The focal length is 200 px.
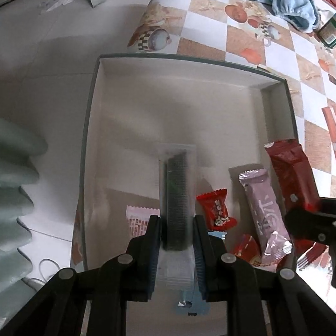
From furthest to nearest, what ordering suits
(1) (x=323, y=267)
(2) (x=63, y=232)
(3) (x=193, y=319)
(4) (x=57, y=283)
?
(2) (x=63, y=232) > (1) (x=323, y=267) > (3) (x=193, y=319) > (4) (x=57, y=283)

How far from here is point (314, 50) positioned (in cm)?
23.3

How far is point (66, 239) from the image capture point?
67.3cm

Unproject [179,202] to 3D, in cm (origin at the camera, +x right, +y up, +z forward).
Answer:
(0.7, -2.0, 11.3)

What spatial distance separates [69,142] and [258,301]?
81.9 cm

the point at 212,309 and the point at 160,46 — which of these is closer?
the point at 212,309

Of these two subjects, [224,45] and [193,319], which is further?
[224,45]

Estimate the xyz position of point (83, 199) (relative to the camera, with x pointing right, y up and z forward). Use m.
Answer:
(-0.067, -0.024, 0.142)

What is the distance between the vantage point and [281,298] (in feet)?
0.17

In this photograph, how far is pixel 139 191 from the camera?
0.566 feet

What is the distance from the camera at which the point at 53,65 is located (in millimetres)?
767

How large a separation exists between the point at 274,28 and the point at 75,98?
786 millimetres

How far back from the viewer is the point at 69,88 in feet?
2.48

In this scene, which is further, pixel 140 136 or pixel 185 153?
pixel 140 136

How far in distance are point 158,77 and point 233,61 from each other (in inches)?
4.07

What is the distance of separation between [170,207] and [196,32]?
0.743ft

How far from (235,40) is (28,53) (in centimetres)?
117.1

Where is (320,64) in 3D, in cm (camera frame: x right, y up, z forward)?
(26.7, 18.6, 22.9)

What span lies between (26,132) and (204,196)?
2.371ft

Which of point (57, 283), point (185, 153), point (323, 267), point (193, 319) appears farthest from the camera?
point (323, 267)

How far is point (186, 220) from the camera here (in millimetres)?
112

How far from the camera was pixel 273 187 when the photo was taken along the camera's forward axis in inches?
7.31

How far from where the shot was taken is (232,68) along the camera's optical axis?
173 mm
